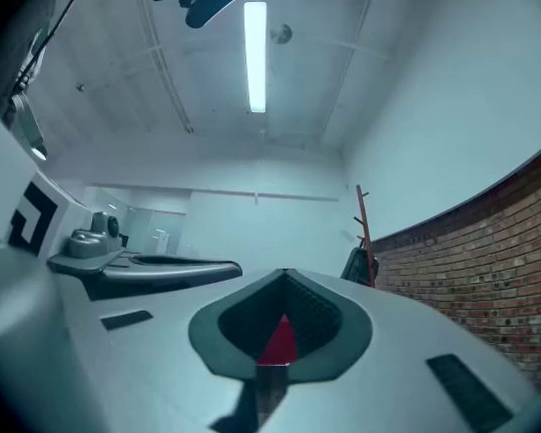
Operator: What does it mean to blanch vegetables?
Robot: Boil briefly, then cool quickly
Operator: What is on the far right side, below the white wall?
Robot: A brick wall
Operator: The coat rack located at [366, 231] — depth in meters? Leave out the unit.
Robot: 0.89
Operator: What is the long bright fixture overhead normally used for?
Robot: Lighting the room
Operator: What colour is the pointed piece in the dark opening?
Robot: Dark red
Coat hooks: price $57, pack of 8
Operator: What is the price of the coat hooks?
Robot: The coat hooks cost $57.
